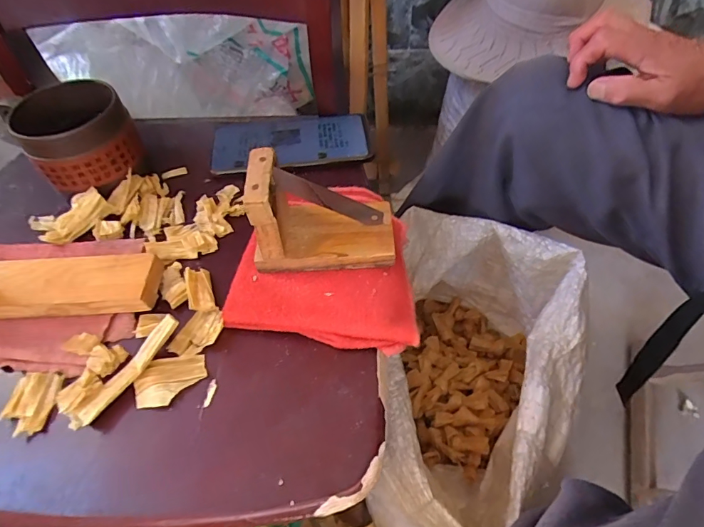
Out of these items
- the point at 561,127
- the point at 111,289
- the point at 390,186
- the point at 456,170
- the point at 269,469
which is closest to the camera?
the point at 269,469

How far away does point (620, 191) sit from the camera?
433 mm

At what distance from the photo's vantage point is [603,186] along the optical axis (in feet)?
1.452

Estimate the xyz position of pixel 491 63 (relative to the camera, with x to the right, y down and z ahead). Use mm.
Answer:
(216, -311, 689)

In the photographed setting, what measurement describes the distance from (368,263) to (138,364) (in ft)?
0.600

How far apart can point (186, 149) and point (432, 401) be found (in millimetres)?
434

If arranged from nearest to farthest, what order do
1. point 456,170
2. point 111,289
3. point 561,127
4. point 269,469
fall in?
point 269,469 → point 111,289 → point 561,127 → point 456,170

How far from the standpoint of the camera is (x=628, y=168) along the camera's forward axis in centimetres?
41.9

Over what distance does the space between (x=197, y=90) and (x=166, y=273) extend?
38.0 centimetres

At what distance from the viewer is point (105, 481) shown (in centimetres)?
28.1

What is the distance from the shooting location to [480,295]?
2.096 ft

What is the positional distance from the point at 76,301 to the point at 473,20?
2.392 ft

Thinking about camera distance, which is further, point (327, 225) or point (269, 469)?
point (327, 225)

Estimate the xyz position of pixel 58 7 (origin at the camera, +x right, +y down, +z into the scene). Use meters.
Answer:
(-0.279, -0.244, 0.423)

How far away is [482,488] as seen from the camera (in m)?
0.516

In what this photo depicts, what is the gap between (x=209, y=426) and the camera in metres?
0.292

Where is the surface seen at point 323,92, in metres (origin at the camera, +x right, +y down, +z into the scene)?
(-0.035, -0.206, 0.534)

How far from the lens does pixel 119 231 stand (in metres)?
0.397

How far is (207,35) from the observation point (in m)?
0.534

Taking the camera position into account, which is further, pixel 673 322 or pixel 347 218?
pixel 673 322

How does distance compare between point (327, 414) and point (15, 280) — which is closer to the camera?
point (327, 414)

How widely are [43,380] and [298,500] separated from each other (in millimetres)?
201

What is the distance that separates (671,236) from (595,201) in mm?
74
